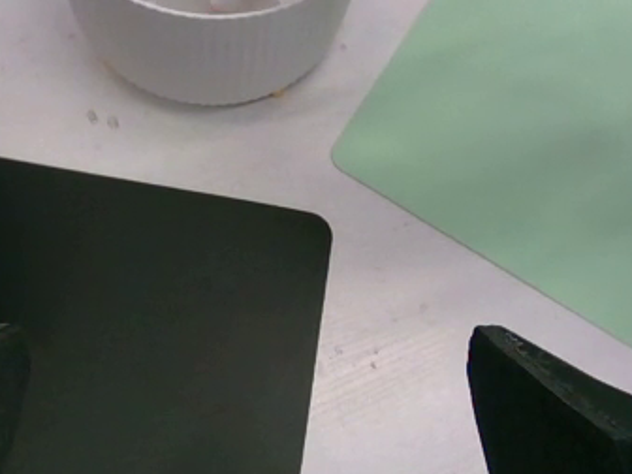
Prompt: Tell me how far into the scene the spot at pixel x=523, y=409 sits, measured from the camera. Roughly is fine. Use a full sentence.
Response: Seen from the camera, the spot at pixel x=523, y=409 lies at a depth of 5 inches.

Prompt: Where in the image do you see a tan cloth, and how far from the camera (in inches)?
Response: I can't tell, because I don't see any tan cloth.

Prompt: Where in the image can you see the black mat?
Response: x=119, y=365

